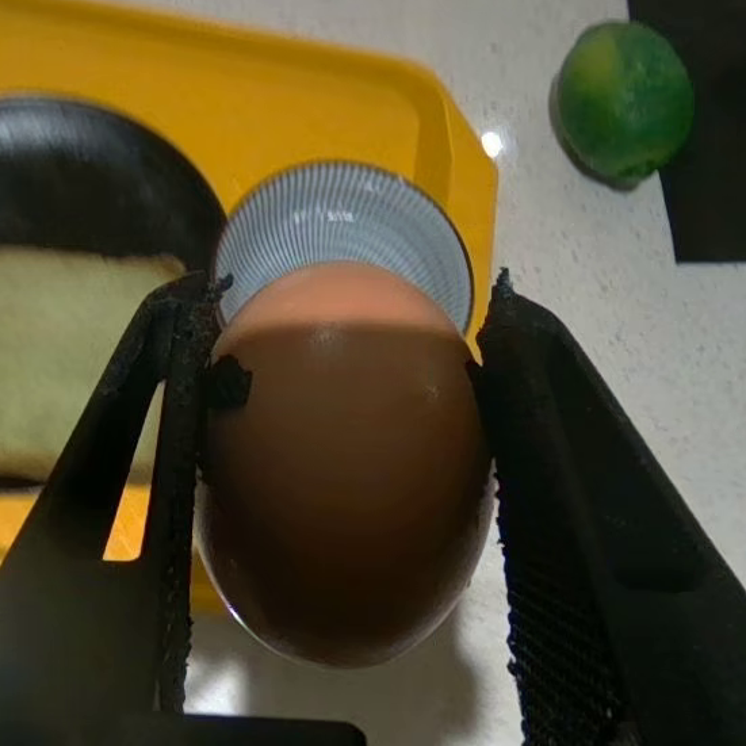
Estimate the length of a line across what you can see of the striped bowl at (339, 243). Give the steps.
Real size ~ 10.9 cm
Edges: (222, 238), (464, 249)
Size in pixels = sqrt((464 - 222)**2 + (249 - 238)**2) = 242 px
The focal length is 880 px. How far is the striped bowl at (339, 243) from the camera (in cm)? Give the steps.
Depth = focal length * real size / size in pixels = 880 * 10.9 / 242 = 39.6 cm
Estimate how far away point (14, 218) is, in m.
0.436
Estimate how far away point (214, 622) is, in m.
0.389
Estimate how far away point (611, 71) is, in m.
0.439
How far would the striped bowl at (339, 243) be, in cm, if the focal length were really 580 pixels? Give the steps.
Depth = focal length * real size / size in pixels = 580 * 10.9 / 242 = 26.1 cm
